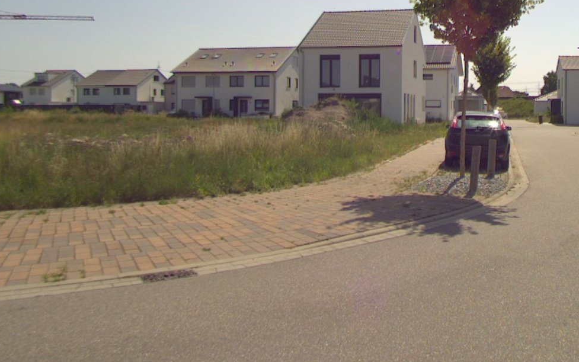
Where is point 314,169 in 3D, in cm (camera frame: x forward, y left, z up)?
(1250, -56, 24)

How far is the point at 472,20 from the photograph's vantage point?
1145 cm

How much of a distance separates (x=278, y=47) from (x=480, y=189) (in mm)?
69022

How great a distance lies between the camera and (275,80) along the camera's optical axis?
72.1 meters

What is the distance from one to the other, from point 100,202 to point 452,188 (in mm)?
6115

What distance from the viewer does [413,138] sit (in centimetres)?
2527

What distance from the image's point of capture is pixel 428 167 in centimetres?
1471

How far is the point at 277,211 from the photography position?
9019 millimetres

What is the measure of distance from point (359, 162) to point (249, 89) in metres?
60.1

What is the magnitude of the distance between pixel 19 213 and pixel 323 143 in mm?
8744

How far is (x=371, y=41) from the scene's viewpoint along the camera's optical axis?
140 feet

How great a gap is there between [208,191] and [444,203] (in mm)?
4012

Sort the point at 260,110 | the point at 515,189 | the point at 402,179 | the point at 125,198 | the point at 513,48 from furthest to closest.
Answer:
the point at 260,110
the point at 513,48
the point at 402,179
the point at 515,189
the point at 125,198

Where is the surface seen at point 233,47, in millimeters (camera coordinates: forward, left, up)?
(80010, 7424, 17407)

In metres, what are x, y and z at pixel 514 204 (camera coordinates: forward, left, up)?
(9.52, -3.75, -0.40)

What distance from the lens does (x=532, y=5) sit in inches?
466

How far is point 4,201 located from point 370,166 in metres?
7.97

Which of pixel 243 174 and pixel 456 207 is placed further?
pixel 243 174

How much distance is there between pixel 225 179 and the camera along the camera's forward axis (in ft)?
36.0

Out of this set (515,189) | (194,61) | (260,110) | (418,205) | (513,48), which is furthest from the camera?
(194,61)

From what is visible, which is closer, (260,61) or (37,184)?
(37,184)

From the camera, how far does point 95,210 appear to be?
9.15m
